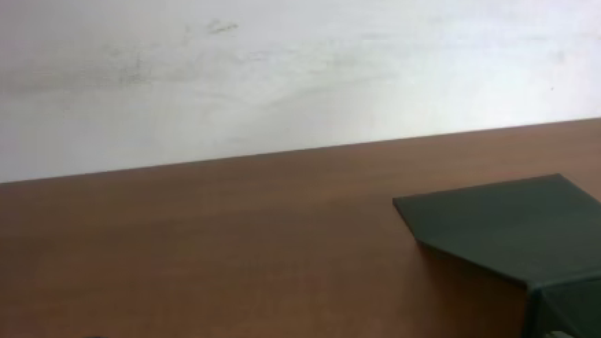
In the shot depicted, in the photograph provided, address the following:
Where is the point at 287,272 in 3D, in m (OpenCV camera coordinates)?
(-0.011, 0.091, 0.387)

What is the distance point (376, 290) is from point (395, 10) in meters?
0.365

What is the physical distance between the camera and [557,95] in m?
0.626

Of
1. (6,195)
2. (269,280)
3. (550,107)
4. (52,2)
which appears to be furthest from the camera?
(550,107)

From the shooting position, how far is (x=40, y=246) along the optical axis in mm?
460

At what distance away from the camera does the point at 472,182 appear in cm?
50.3

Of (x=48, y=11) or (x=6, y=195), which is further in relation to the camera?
(x=6, y=195)

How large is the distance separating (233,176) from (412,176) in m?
0.222

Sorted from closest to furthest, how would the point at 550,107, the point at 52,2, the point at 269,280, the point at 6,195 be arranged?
1. the point at 269,280
2. the point at 52,2
3. the point at 6,195
4. the point at 550,107

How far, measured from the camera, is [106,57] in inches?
21.92

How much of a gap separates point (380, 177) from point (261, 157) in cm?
17.3

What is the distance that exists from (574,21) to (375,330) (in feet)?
1.700

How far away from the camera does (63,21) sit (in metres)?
0.537

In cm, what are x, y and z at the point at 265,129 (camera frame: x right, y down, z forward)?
(-4.6, -5.2, 61.1)

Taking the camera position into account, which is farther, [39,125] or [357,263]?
[39,125]

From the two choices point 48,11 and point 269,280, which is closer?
point 269,280

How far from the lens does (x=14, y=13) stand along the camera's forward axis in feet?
1.736

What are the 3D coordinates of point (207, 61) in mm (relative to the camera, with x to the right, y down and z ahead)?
(-113, -132, 569)

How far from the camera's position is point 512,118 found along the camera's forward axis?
0.636 meters

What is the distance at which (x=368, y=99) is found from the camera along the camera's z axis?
1.989 ft

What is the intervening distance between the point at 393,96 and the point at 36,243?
1.493ft

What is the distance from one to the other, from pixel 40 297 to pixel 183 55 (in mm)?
315

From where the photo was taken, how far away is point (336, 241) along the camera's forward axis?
423 mm
